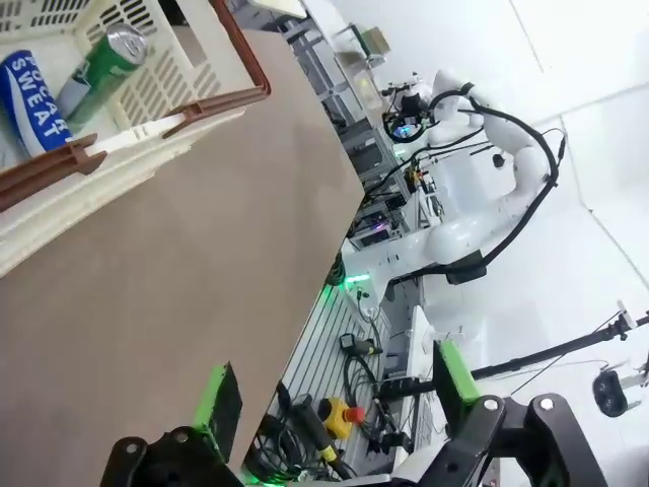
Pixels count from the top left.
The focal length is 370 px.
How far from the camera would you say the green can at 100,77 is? around 0.290 metres
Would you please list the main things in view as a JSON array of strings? ["basket", "blue can", "green can", "brown tabletop", "robot arm", "gripper fingers", "emergency stop button", "black cables"]
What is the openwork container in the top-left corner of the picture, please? A cream plastic basket with brown handles
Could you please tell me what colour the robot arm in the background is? The robot arm in the background is white.
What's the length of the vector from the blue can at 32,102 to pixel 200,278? around 0.325 metres
